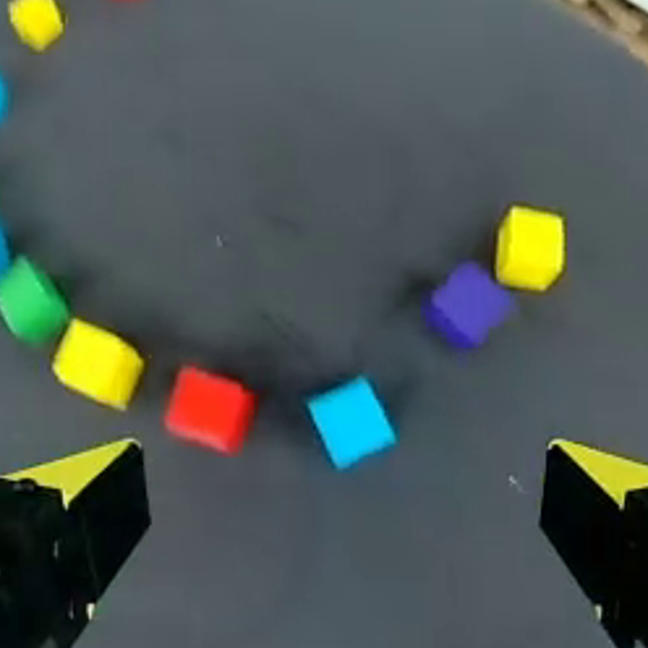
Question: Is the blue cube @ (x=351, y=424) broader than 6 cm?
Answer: Nope.

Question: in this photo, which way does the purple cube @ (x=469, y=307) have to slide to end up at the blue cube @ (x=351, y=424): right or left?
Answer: Left.

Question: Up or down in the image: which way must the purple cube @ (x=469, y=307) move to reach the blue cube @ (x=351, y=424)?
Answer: Down.

